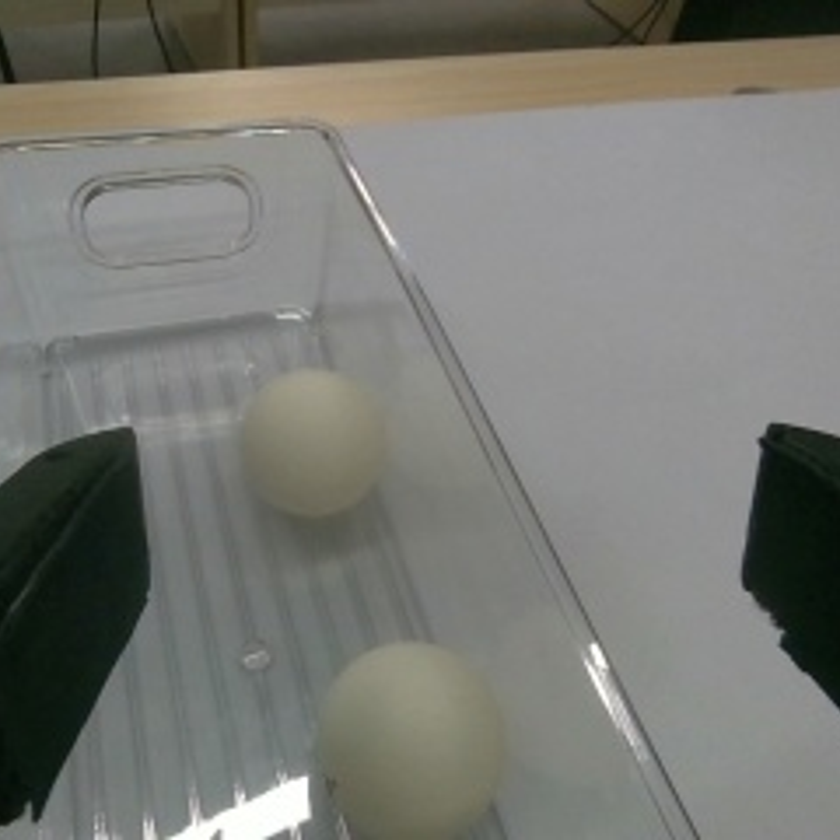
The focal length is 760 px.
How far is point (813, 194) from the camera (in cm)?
36.7
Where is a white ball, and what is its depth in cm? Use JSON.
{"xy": [313, 421], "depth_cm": 19.9}
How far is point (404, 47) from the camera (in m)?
1.477
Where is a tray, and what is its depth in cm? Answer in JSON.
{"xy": [187, 267], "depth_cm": 25.3}
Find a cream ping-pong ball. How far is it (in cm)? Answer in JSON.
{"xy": [411, 743], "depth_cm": 14.6}
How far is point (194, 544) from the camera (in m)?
0.214
